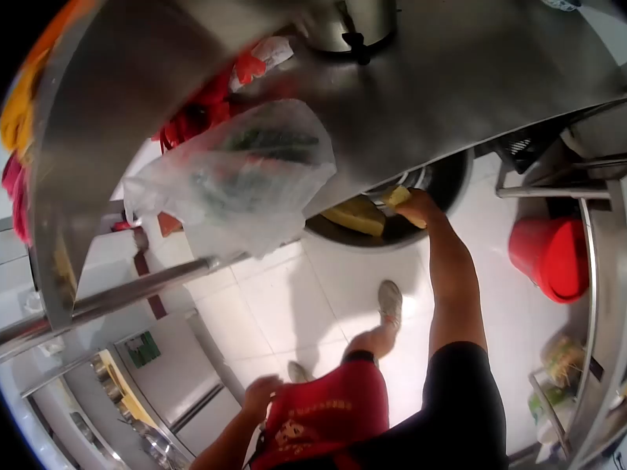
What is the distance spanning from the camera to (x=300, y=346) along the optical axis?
127.3cm

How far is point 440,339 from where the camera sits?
268mm

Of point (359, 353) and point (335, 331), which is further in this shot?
point (335, 331)

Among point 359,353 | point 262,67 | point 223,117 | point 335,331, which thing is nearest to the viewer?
point 262,67

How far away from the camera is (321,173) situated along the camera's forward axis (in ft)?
1.197

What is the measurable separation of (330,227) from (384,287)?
1.353 ft

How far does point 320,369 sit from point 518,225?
128.3 cm

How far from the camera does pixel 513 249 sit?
0.778 m

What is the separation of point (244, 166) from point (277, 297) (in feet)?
3.351

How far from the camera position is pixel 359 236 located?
0.814 meters

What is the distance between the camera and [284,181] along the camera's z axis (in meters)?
0.349

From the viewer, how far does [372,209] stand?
80.3 centimetres

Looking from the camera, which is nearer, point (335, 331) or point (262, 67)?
point (262, 67)

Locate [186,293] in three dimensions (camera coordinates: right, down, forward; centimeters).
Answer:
(-93.2, 40.7, 154.4)

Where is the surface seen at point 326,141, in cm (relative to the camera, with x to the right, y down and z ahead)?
(1.9, -16.3, 39.5)

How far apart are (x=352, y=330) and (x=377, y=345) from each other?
542 millimetres

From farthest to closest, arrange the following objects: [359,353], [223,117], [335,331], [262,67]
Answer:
[335,331]
[359,353]
[223,117]
[262,67]

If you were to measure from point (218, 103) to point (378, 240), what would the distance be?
63.0 cm

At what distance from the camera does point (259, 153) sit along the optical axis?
35.5 cm

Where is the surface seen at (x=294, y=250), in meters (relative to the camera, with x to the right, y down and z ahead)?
(-0.093, 0.077, 1.177)

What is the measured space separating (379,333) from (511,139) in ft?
2.875

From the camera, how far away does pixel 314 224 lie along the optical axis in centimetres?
88.7
